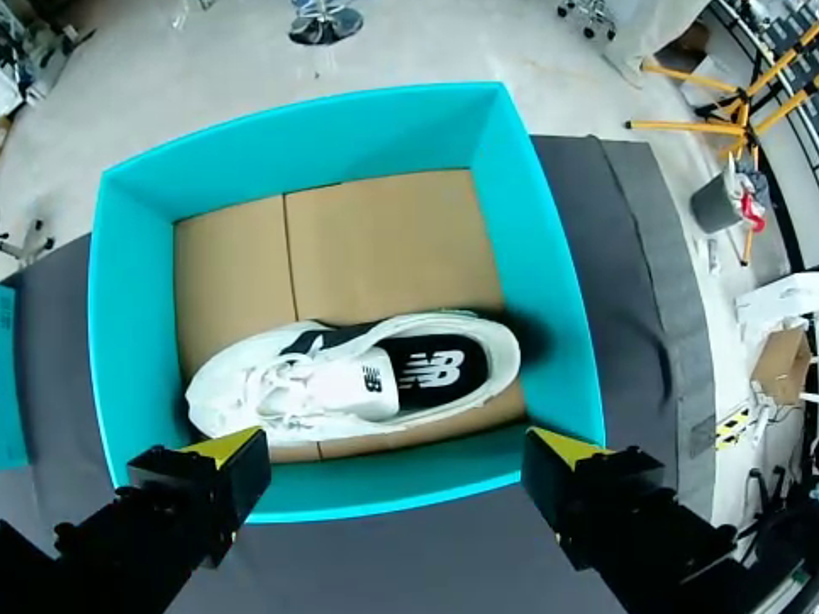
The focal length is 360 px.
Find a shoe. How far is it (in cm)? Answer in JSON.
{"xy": [306, 382], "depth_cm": 25.7}
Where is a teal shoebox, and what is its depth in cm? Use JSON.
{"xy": [399, 131], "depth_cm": 29.5}
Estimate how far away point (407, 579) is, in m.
0.306
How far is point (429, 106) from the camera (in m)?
0.264
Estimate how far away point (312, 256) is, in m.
0.356
